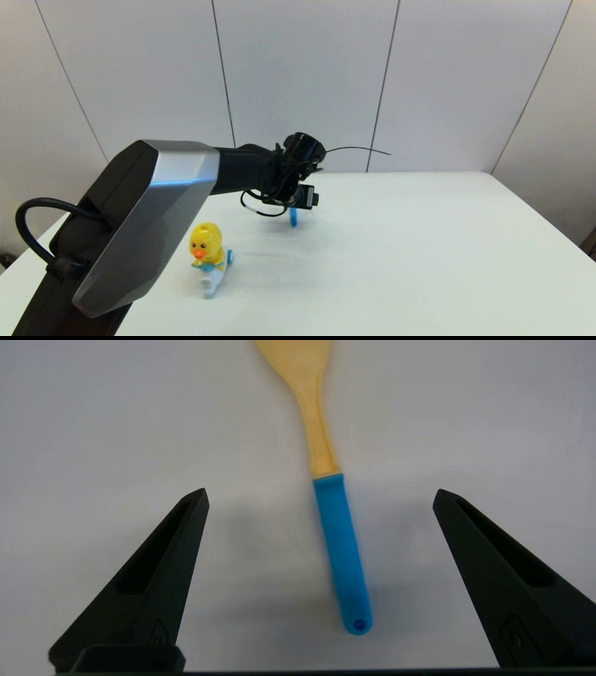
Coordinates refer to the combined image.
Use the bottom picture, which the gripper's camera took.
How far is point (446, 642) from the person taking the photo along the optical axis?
0.151 m

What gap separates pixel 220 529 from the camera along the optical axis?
15.7 centimetres

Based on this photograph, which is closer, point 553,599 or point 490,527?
point 553,599

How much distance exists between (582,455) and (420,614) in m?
0.114

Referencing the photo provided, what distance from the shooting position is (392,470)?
0.505 ft

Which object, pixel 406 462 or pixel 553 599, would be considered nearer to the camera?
pixel 553 599

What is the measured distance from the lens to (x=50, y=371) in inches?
6.39

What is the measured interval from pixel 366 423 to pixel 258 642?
4.98 inches

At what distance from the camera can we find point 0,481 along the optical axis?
162mm

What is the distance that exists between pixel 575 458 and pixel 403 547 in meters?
0.097

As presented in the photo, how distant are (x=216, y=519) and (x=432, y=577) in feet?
0.377

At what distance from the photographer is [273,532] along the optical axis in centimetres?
15.6

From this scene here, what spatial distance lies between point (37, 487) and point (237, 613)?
0.128 meters

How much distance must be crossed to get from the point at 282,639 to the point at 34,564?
0.140 metres

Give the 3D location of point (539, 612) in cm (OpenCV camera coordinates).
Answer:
(5.4, 2.3, 6.8)

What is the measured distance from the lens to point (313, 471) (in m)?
0.150

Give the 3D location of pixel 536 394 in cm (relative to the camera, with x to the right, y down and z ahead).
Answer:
(11.9, -6.0, 15.2)

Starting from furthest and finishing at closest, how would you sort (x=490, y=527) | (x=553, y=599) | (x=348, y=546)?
(x=348, y=546) → (x=490, y=527) → (x=553, y=599)

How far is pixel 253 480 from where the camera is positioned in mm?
157

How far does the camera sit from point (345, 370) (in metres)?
0.156

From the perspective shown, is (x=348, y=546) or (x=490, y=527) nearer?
(x=490, y=527)

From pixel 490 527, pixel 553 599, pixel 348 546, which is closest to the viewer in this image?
pixel 553 599

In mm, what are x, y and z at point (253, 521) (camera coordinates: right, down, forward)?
(-25, 5, 156)
